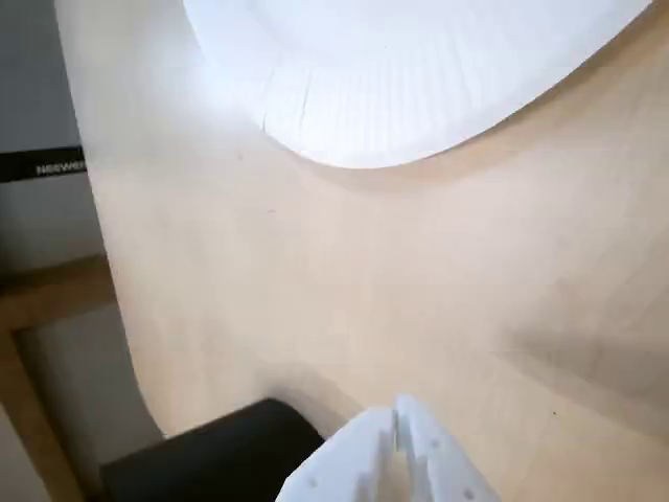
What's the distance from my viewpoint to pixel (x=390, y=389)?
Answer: 15.3 cm or so.
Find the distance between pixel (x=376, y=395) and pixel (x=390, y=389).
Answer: 0.9 cm or so.
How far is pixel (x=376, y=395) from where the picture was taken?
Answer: About 15.9 cm.
